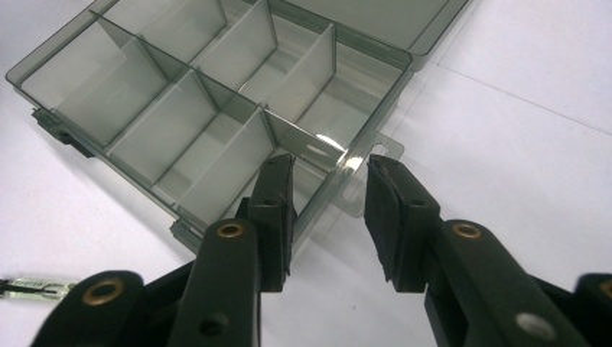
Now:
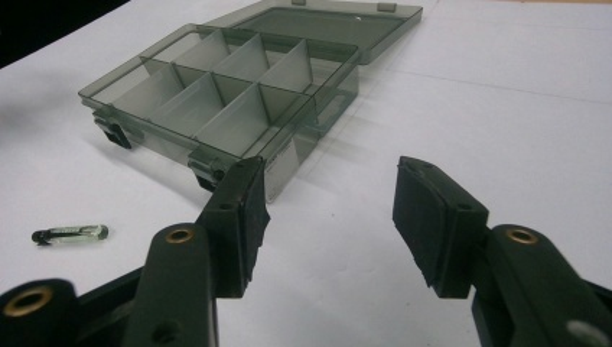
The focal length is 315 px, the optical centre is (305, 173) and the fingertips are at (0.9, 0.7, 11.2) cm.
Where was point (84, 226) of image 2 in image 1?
[49, 281]
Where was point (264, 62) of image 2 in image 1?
[272, 39]
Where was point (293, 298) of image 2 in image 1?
out of view
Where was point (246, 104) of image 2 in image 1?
[247, 134]
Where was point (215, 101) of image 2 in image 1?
[206, 109]
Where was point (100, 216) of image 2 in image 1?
[66, 259]
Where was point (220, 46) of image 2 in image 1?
[209, 5]
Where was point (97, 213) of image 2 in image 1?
[62, 254]
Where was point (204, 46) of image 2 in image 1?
[185, 6]
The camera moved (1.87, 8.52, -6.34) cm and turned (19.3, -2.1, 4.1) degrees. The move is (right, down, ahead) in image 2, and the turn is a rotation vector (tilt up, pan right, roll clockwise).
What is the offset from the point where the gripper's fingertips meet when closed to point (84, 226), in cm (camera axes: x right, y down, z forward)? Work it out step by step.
Match in image 1: (49, 281)
Lens distortion: small
Without the rotation = (49, 281) rotated by (-19.3, 2.1, -4.1) degrees = (30, 438)
Disparity in y = 438 - 226 = 212 px
Pixels from centre = 438 - 173 = 265 px
Depth = (focal length · move down - pixels from centre · move ahead) / disparity = (315 · 8.52 - 265 · (-6.34)) / 212 = (2683.8 - (-1680.1)) / 212 = 4363.9 / 212 = 20.6 cm
Right of the camera ≈ -14.6 cm
Down from the camera ≈ 3.5 cm
From the fingertips = (right, down, depth) - fingertips = (-14.6, 3.5, 20.6) - (0.9, 0.7, 11.2) = (-15.5, 2.8, 9.4) cm
Between the fingers? no
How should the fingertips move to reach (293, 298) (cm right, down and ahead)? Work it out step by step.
Match in image 1: out of view, so can't triangulate
Estimated depth ≈ 15.8 cm
Right of the camera = (x - centre x) · depth / focal length = (293 - 305) · 15.8 / 315 = -0.6 cm
Down from the camera = (y - centre y) · depth / focal length = (298 - 173) · 15.8 / 315 = 6.3 cm
From the fingertips = (right, down, depth) - fingertips = (-0.6, 6.3, 15.8) - (0.9, 0.7, 11.2) = (-1.5, 5.6, 4.6) cm
Between the fingers? no
